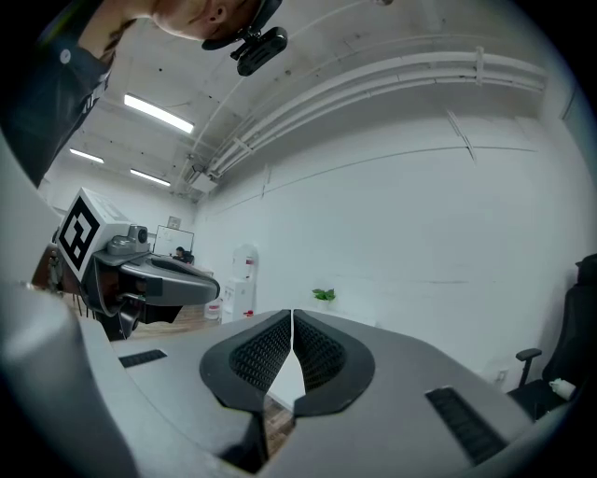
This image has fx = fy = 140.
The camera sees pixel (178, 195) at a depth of 358 centimetres.
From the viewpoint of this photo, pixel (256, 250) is 167 centimetres away.
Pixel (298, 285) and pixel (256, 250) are 72 centimetres apart.
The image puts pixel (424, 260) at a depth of 67 centimetres.
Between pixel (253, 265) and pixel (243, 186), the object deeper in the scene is pixel (243, 186).
